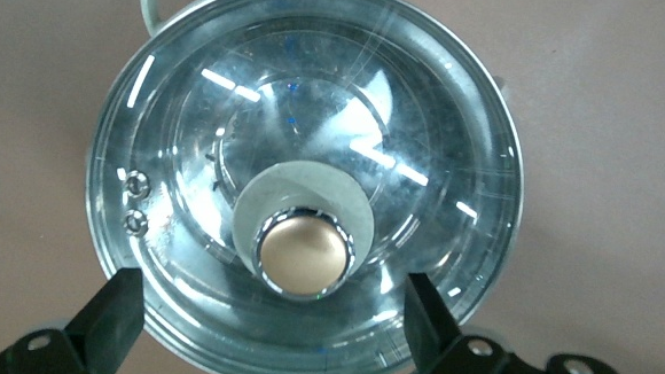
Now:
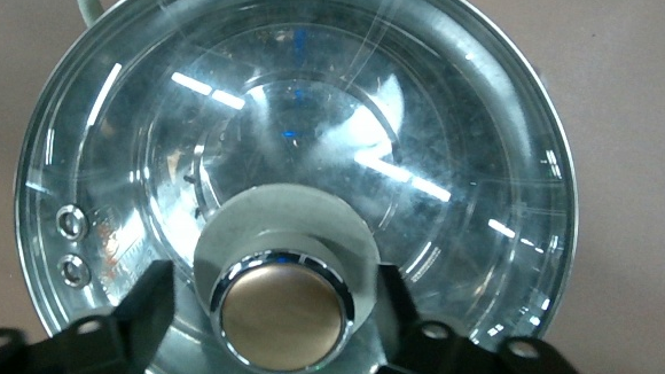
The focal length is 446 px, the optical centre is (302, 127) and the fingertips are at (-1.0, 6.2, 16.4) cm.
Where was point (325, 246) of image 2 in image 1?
[335, 206]
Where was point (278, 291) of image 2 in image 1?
[302, 236]
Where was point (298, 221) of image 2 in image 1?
[315, 189]
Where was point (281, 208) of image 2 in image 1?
[302, 178]
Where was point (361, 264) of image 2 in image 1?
[360, 223]
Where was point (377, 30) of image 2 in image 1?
[374, 41]
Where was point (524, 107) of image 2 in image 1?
[487, 110]
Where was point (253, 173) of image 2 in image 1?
[265, 154]
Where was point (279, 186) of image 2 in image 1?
[301, 162]
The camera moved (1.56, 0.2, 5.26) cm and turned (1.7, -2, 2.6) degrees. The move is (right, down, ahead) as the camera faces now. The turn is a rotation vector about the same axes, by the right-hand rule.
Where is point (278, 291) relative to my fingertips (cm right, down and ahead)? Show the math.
Same point in image 1: (302, 236)
Lens distortion: small
Corrected for the turn = (302, 236) rotated by (-1.7, 2, -2.6) degrees = (323, 250)
Shift in x = 323 − 278 = 45 px
Pixels from centre = 323 − 302 = 21 px
Depth = (focal length × move right − pixels from centre × move ahead) ÷ shift = (446 × 1.56 − 21 × 5.26) ÷ 45 = (695.76 − 110.46) ÷ 45 = 585.3 ÷ 45 = 13.0 cm
Right of the camera = (x − centre x) × depth ÷ focal length = (278 − 302) × 13.0 ÷ 446 = -0.7 cm
Down from the camera = (y − centre y) × depth ÷ focal length = (291 − 127) × 13.0 ÷ 446 = 4.8 cm
Offset = (right, down, depth) − fingertips = (-0.7, 4.8, 13.0) − (-1.0, 6.2, 16.4) = (0.3, -1.4, -3.4) cm
Between the fingers? maybe
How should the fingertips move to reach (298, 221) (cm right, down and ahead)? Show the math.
Same point in image 1: (315, 189)
Lens distortion: small
Corrected for the turn = (315, 189) rotated by (-1.7, 2, -2.6) degrees = (334, 202)
Shift in x = 334 − 298 = 36 px
Pixels from centre = 334 − 302 = 32 px
Depth = (focal length × move right − pixels from centre × move ahead) ÷ shift = (446 × 1.56 − 32 × 5.26) ÷ 36 = (695.76 − 168.32) ÷ 36 = 527.44 ÷ 36 = 14.7 cm
Right of the camera = (x − centre x) × depth ÷ focal length = (298 − 302) × 14.7 ÷ 446 = -0.1 cm
Down from the camera = (y − centre y) × depth ÷ focal length = (221 − 127) × 14.7 ÷ 446 = 3.1 cm
Offset = (right, down, depth) − fingertips = (-0.1, 3.1, 14.7) − (-1.0, 6.2, 16.4) = (0.9, -3.1, -1.7) cm
Between the fingers? no
